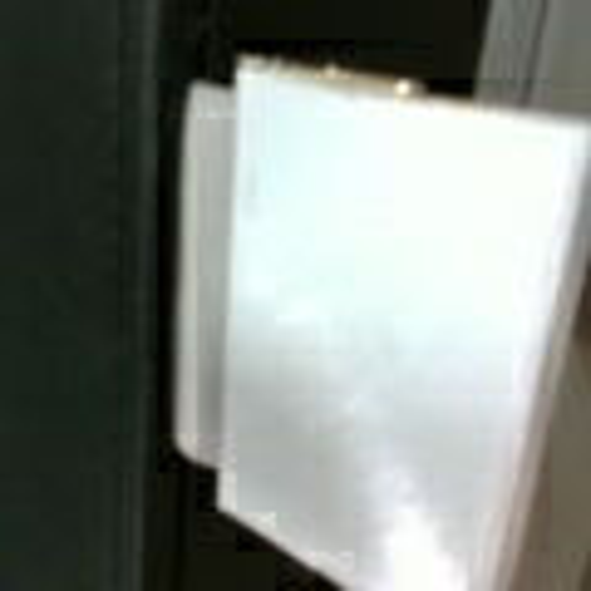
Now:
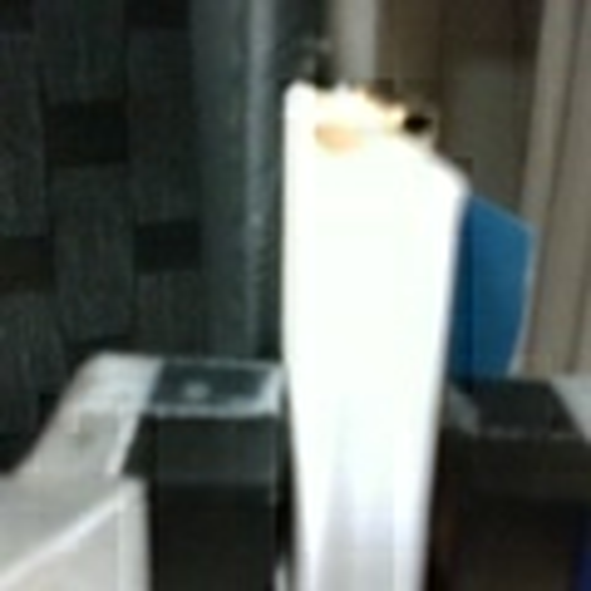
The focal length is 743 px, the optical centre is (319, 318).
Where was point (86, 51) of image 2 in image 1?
out of view
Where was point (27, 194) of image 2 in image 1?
out of view
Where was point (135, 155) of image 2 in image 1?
out of view
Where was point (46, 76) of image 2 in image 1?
out of view
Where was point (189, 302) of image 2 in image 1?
out of view
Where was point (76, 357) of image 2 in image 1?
out of view
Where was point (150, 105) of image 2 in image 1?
out of view
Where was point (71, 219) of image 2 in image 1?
out of view
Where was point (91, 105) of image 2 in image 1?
out of view
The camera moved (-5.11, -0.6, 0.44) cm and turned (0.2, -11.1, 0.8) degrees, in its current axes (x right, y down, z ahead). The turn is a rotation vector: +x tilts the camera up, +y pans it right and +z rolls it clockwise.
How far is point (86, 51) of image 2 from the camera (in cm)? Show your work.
In image 1: out of view, so can't triangulate
Estimated depth ≈ 33.8 cm
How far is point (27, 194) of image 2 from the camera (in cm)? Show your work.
In image 1: out of view, so can't triangulate
Estimated depth ≈ 35.1 cm
